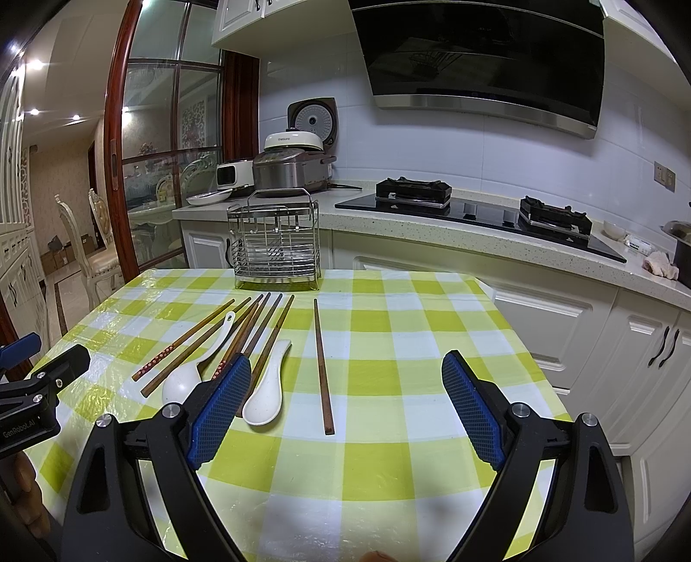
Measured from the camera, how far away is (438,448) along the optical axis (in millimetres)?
196

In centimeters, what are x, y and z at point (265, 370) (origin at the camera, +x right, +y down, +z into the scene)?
(-9.5, 9.7, 28.8)

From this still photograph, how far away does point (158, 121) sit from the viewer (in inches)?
32.65

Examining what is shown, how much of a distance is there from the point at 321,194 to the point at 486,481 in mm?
1003

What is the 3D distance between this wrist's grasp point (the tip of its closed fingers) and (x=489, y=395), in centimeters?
7.1

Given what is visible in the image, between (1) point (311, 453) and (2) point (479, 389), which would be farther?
(1) point (311, 453)

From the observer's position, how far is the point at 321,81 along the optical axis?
1.010 metres

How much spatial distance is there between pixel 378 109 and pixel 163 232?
1160 millimetres

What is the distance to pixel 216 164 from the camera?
1260 millimetres

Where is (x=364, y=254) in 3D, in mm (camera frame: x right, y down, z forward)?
(42, -77, 650)

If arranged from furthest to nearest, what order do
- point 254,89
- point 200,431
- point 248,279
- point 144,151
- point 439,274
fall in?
point 254,89, point 144,151, point 439,274, point 248,279, point 200,431

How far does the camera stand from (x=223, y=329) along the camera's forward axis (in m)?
0.340

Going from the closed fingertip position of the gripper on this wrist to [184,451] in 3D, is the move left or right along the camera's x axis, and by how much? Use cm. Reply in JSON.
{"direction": "left", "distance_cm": 4.8}

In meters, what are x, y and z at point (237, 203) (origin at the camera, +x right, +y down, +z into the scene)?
(-0.406, -0.303, 0.892)

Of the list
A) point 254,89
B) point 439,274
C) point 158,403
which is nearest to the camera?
point 158,403

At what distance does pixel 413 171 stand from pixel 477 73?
1.701ft

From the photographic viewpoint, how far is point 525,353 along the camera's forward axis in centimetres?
29.9

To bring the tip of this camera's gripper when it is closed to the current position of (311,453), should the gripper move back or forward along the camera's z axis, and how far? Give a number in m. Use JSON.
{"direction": "forward", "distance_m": 0.067}

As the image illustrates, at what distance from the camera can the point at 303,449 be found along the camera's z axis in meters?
0.200

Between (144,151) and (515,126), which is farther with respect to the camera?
(144,151)

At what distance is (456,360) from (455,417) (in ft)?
0.558

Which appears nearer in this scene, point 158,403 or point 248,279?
point 158,403

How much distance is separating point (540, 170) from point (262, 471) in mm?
1203

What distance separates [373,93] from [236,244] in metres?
0.860

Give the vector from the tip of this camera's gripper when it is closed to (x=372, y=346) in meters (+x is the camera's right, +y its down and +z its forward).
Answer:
(0.031, 0.040, 0.205)

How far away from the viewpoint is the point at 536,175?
799 millimetres

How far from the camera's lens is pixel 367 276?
52.8cm
